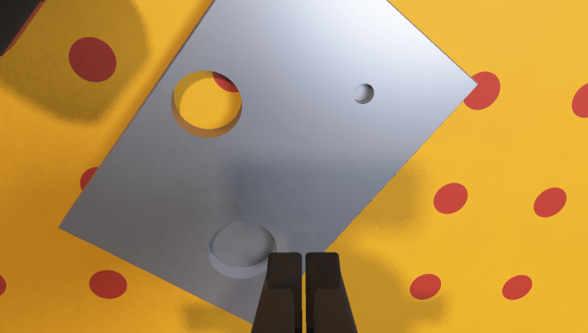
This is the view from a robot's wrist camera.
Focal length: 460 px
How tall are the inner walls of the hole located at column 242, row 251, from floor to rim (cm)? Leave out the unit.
0.7
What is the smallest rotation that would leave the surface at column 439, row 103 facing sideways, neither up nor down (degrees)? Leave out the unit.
90
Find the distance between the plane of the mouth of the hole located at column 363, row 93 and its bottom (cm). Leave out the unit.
0.4
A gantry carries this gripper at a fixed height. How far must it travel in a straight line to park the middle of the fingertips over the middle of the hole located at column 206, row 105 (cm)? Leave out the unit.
3.6
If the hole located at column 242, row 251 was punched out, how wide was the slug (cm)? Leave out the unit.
2.6
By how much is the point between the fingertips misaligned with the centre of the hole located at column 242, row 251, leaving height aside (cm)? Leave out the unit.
3.6
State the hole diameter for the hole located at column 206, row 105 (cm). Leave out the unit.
2.3
